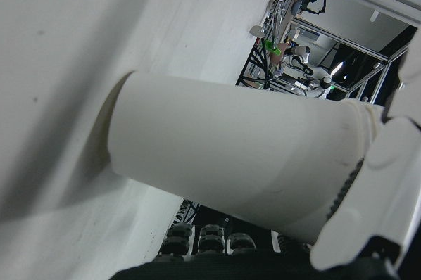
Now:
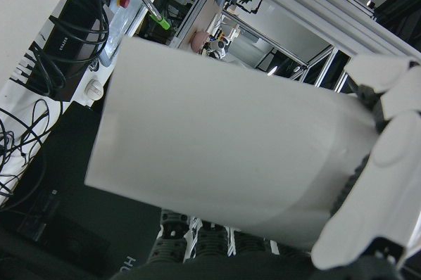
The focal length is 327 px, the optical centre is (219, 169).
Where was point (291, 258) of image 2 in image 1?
on the gripper
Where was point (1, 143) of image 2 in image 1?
hidden
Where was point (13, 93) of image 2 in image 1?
hidden
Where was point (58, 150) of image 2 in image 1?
hidden
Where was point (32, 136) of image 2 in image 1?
hidden
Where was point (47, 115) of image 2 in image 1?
hidden
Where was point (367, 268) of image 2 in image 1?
on the gripper
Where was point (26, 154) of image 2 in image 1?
hidden
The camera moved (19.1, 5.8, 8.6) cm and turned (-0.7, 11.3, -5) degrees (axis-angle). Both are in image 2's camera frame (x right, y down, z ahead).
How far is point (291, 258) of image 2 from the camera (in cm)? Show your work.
In image 1: it moves with the camera, so can't triangulate
Depth: about 9.7 cm
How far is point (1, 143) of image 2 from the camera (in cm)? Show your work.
In image 1: hidden, so can't triangulate
Depth: about 54.9 cm
